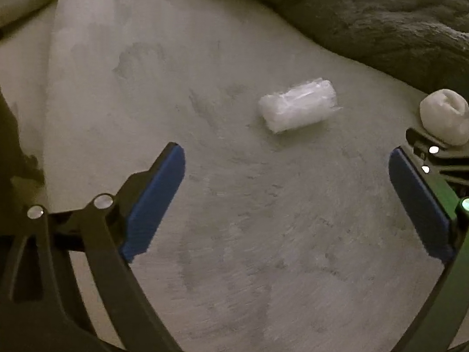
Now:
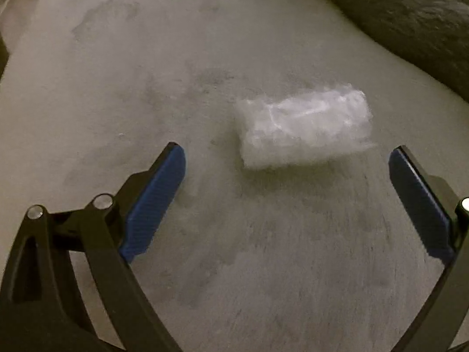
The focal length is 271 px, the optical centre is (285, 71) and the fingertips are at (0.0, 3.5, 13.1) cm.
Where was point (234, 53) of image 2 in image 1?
[243, 71]
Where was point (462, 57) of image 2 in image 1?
[388, 50]
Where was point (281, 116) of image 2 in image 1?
[289, 99]
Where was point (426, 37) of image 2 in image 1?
[361, 41]
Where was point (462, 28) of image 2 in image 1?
[385, 31]
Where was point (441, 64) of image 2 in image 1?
[375, 57]
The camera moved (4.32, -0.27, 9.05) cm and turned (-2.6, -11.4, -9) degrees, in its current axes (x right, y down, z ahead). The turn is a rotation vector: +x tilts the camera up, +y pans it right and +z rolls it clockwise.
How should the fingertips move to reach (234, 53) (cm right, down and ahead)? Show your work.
In image 1: (243, 71)
Lens distortion: small
Corrected for the turn = (243, 71) rotated by (2.6, 11.4, 9) degrees = (299, 56)
Disparity in x = 299 - 234 = 65 px
Pixels from centre = 299 - 285 = 14 px
Depth = (focal length * move right - pixels from centre * move ahead) / disparity = (271 * 4.32 - 14 * 9.05) / 65 = (1170.72 - 126.7) / 65 = 1044.02 / 65 = 16.1 cm
Right of the camera = (x - centre x) * depth / focal length = (234 - 285) * 16.1 / 271 = -3.0 cm
Down from the camera = (y - centre y) * depth / focal length = (53 - 71) * 16.1 / 271 = -1.1 cm
Offset = (right, down, depth) - fingertips = (-3.0, -1.1, 16.1) - (0.0, 3.5, 13.1) = (-3.0, -4.6, 3.0) cm
Between the fingers? no
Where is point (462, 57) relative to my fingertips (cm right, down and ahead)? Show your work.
In image 1: (388, 50)
Lens distortion: too large to triangulate
Depth ≈ 17.5 cm
Right of the camera ≈ 13.6 cm
Down from the camera ≈ -1.0 cm
Offset = (right, down, depth) - fingertips = (13.6, -1.0, 17.5) - (0.0, 3.5, 13.1) = (13.6, -4.5, 4.4) cm
Between the fingers? no
